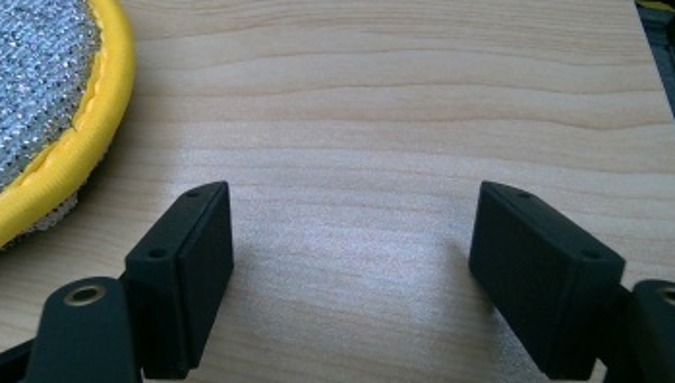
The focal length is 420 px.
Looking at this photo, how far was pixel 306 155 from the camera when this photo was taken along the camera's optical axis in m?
0.126

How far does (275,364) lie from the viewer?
0.323 ft

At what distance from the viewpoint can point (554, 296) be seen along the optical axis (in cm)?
6.9

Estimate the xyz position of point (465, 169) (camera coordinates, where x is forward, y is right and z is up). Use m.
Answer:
(0.126, 0.038, 0.007)

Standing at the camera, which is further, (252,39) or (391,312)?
(252,39)

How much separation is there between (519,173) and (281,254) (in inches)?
2.89

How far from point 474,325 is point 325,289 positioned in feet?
0.124

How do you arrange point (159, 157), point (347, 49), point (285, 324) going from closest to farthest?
1. point (285, 324)
2. point (159, 157)
3. point (347, 49)

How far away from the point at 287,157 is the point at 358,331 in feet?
0.177

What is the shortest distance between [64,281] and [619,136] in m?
0.166

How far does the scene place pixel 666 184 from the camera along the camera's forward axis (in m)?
0.125

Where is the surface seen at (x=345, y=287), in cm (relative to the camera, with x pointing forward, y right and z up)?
(10.8, 0.2, -2.5)

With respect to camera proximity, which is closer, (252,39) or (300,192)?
(300,192)

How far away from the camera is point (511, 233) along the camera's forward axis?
80 mm

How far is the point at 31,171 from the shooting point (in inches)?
3.65

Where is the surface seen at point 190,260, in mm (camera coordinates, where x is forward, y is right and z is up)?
(67, -24, -11)

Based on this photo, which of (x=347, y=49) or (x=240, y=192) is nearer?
(x=240, y=192)

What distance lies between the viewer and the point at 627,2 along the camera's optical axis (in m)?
0.165

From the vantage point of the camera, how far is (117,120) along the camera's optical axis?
0.353 ft

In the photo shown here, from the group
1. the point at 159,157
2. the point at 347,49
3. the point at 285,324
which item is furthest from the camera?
the point at 347,49

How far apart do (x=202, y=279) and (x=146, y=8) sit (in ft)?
0.419

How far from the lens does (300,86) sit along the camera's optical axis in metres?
0.140

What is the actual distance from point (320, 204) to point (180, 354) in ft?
0.202
